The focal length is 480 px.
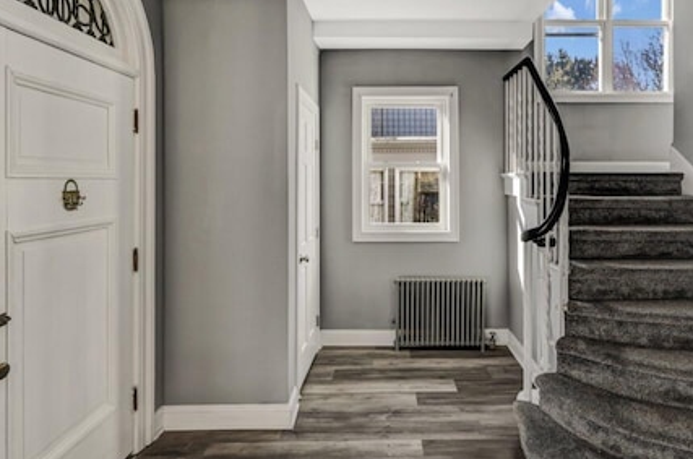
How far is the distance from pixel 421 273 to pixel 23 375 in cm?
287

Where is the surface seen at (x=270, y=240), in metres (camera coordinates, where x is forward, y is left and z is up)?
(2.74, 0.42, -0.05)

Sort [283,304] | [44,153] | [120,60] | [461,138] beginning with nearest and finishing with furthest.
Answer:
1. [44,153]
2. [120,60]
3. [283,304]
4. [461,138]

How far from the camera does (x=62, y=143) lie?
1.97m

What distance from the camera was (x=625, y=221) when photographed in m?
2.94

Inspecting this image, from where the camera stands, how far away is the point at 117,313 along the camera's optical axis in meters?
2.44

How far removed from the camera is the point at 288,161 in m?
2.72

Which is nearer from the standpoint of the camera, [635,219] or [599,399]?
[599,399]

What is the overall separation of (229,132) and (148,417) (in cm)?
157

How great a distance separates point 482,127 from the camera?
3918mm

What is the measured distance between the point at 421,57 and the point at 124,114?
97.5 inches

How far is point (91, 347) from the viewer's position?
2.27 m

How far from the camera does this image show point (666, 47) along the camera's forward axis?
12.8 feet

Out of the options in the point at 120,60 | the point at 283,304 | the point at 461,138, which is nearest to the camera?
the point at 120,60

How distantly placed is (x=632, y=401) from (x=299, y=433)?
5.59 feet

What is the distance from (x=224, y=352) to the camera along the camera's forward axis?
9.24 ft

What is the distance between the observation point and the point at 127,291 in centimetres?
251

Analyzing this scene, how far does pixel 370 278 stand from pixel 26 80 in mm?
2913

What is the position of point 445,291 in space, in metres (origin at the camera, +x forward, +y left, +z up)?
(3.99, -0.84, -0.51)

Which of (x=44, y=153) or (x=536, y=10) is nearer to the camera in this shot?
(x=44, y=153)

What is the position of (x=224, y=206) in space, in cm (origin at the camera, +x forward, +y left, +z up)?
(273, 67, 14)

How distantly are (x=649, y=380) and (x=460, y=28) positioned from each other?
106 inches

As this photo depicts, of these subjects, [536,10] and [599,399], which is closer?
[599,399]
